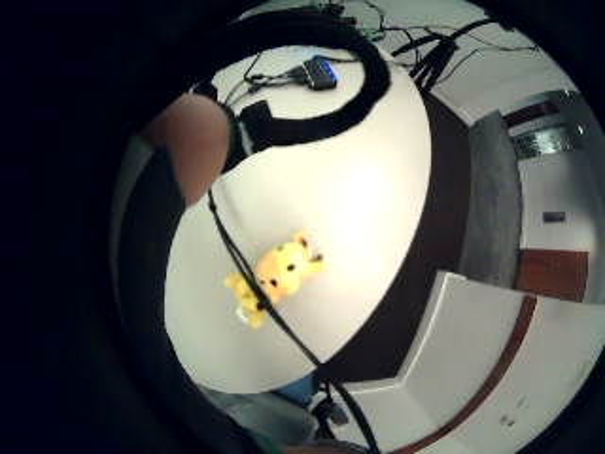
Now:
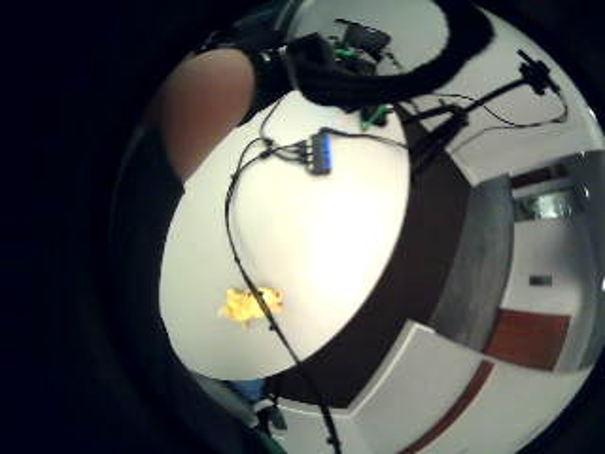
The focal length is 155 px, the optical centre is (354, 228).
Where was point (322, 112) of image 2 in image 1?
[308, 48]
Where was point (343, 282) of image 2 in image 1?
[388, 199]
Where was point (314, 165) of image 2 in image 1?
[316, 81]
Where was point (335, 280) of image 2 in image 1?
[379, 198]
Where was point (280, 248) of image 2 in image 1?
[296, 170]
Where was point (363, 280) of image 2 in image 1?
[411, 194]
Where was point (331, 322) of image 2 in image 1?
[387, 260]
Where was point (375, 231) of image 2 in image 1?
[405, 138]
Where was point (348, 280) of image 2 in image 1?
[394, 196]
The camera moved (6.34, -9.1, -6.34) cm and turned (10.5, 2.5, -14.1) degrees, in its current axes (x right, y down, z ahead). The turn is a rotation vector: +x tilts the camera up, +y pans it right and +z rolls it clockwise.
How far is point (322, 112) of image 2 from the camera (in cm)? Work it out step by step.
In image 1: (308, 48)
Lens distortion: too large to triangulate
Depth ≈ 30.2 cm
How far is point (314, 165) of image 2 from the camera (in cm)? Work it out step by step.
In image 1: (316, 81)
Lens distortion: too large to triangulate
Depth ≈ 26.0 cm
